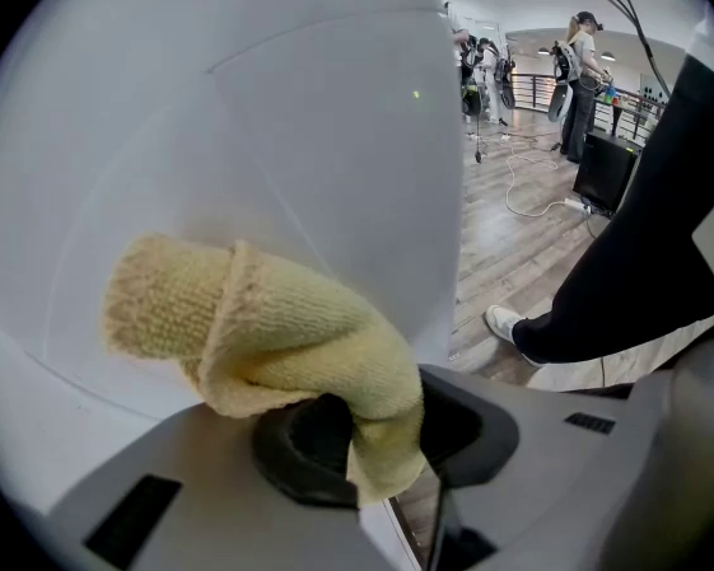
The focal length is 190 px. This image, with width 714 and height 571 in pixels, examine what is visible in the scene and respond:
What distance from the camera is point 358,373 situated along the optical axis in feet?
0.21

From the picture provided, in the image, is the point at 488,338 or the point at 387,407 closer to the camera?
the point at 387,407

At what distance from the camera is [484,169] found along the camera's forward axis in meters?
1.33

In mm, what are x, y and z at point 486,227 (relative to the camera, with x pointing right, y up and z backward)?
(765, 341, -954)

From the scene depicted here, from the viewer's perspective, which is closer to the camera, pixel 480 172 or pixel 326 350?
pixel 326 350

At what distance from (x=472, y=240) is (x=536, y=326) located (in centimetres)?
63.2

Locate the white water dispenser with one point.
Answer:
[313, 129]

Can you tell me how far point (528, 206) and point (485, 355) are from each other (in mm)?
1082

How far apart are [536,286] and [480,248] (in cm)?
34.5

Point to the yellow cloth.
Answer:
(262, 324)

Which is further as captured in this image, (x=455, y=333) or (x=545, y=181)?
(x=545, y=181)

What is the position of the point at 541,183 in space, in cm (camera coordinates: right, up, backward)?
(147.2, 80.5, -101.4)

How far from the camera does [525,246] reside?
79.2 cm

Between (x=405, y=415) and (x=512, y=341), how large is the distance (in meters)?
0.76

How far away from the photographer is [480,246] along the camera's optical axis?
897mm

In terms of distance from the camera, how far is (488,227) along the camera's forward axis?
0.95m

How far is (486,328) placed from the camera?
2.171 feet

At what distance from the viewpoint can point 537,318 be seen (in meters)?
0.45

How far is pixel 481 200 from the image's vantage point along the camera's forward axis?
1.10 metres
